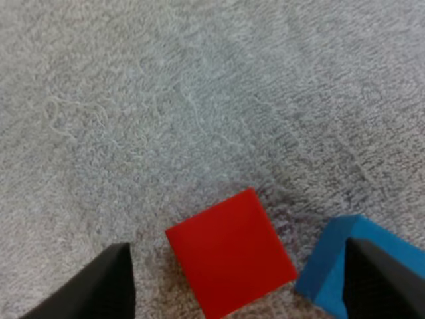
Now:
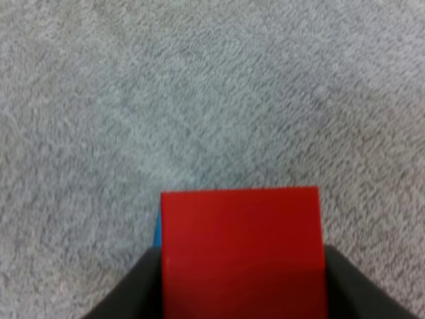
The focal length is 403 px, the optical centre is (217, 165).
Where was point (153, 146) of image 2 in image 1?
[316, 163]
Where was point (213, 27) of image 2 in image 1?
[395, 65]
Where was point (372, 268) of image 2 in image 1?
out of view
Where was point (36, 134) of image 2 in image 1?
[212, 127]
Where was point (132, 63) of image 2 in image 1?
[311, 81]
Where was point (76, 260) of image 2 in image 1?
hidden
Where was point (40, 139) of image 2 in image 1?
[213, 132]
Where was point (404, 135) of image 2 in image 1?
out of view
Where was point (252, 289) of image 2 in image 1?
out of view
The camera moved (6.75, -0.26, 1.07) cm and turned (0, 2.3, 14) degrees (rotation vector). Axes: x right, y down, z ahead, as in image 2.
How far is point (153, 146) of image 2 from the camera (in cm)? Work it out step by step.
In image 1: (316, 163)
Lens distortion: small
With the camera's turn undone = (316, 163) rotated by (0, -2.3, -14) degrees = (296, 141)
Disparity in x = 296 - 153 = 143 px
Pixels from centre = 296 - 217 = 79 px
Depth = (focal length * move right - pixels from centre * move ahead) / disparity = (403 * 6.75 - 79 * 1.07) / 143 = (2720.25 - 84.53) / 143 = 2635.72 / 143 = 18.4 cm
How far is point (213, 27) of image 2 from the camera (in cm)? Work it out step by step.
In image 1: (395, 65)
Lens distortion: small
With the camera's turn undone = (395, 65) rotated by (0, -2.3, -14) degrees = (347, 29)
Disparity in x = 347 - 213 = 134 px
Pixels from centre = 347 - 217 = 130 px
Depth = (focal length * move right - pixels from centre * move ahead) / disparity = (403 * 6.75 - 130 * 1.07) / 134 = (2720.25 - 139.1) / 134 = 2581.15 / 134 = 19.3 cm
